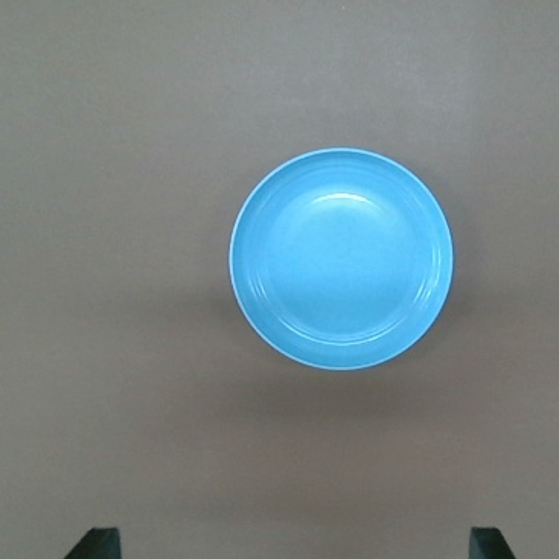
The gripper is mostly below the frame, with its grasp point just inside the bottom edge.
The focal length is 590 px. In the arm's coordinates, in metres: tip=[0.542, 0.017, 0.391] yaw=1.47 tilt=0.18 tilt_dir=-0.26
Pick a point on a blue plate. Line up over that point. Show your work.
Blue plate: pixel (340, 241)
Going straight down, the gripper lands at: (334, 272)
Error right in the image ≈ 0.005 m
Error up in the image ≈ 0.028 m
Image right, in the arm's axes = (cos(yaw), sin(yaw)) = (cos(1.47), sin(1.47)) = (0.101, 0.995)
Image up, in the arm's axes = (-sin(yaw), cos(yaw)) = (-0.995, 0.101)
Move = error right × image right + error up × image up = 0.005 × (0.101, 0.995) + 0.028 × (-0.995, 0.101) = (-0.027, 0.008) m
New position = tip + move = (0.542, 0.017) + (-0.027, 0.008) = (0.515, 0.025) m
Distance to move = √((-0.027)² + 0.008²) = 0.028 m
Lined up before moving (within 0.02 m)? 0.028 ≥ 0.02, so no
